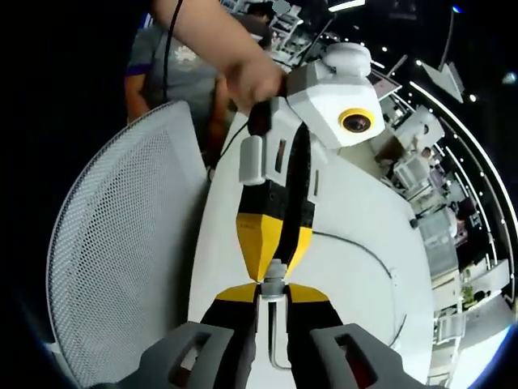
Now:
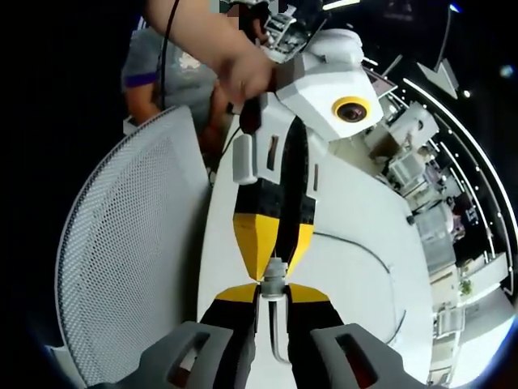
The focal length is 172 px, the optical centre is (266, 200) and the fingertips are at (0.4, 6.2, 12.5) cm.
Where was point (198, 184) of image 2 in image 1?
[196, 180]
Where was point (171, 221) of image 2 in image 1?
[167, 215]
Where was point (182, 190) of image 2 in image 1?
[179, 184]
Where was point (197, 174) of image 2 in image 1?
[195, 170]
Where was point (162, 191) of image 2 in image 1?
[158, 185]
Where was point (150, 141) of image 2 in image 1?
[147, 134]
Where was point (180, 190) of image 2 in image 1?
[177, 184]
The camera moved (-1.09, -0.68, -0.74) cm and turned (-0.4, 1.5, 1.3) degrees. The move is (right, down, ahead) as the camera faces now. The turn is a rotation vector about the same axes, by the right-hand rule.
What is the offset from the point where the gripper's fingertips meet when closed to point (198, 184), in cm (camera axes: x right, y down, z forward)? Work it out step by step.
In image 1: (196, 180)
Lens distortion: small
Corrected for the turn = (196, 180) rotated by (0.4, -1.5, -1.3) degrees = (190, 180)
Parallax in x = 190 − 198 = -8 px, too small to triangulate
Estimated depth ≈ 30.6 cm
Right of the camera ≈ -12.8 cm
Down from the camera ≈ -3.1 cm
From the fingertips = (right, down, depth) − fingertips = (-12.8, -3.1, 30.6) − (0.4, 6.2, 12.5) = (-13.2, -9.3, 18.1) cm
Between the fingers? no
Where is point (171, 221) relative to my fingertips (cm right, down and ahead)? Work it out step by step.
In image 1: (167, 215)
Lens distortion: too large to triangulate
Estimated depth ≈ 23.2 cm
Right of the camera ≈ -14.3 cm
Down from the camera ≈ 3.1 cm
From the fingertips = (right, down, depth) − fingertips = (-14.3, 3.1, 23.2) − (0.4, 6.2, 12.5) = (-14.7, -3.1, 10.7) cm
Between the fingers? no
